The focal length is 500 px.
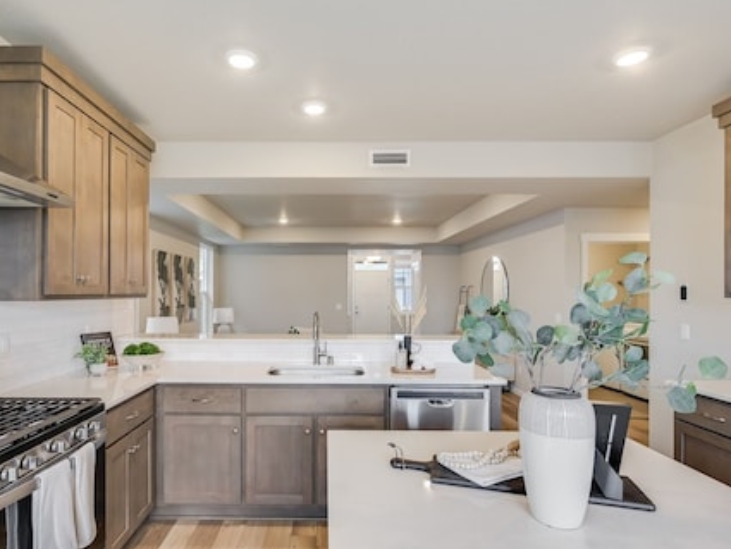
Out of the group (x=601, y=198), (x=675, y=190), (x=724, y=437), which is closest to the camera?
(x=724, y=437)

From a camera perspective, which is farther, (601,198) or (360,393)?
(601,198)

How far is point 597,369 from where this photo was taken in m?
1.17

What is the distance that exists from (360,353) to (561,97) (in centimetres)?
210

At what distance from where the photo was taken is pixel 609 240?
5567 mm

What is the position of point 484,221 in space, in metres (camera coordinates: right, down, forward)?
(1.46, -0.66, 6.53)

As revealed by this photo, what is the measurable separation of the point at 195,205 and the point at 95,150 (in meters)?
3.02

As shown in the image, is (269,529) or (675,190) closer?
(269,529)

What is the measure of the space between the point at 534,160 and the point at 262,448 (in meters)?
2.81

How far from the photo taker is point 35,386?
244 cm

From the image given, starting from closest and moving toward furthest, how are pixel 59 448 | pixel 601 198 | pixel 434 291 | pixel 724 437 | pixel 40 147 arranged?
pixel 59 448 < pixel 40 147 < pixel 724 437 < pixel 601 198 < pixel 434 291

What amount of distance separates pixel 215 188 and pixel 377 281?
5578 mm

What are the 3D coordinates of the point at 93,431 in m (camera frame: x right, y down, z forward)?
(-1.13, 0.65, 1.96)

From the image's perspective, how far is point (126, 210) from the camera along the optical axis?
9.53 ft

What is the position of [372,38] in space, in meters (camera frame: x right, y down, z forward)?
(0.02, -1.05, 2.29)

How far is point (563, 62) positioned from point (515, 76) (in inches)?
9.2

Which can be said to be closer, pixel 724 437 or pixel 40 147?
pixel 40 147

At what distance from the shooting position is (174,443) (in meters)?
2.89

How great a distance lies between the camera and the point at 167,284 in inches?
248

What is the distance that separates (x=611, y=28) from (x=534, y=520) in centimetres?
206

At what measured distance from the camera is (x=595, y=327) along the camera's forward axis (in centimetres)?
117

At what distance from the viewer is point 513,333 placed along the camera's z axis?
48.2 inches

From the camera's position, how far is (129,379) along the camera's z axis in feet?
9.26
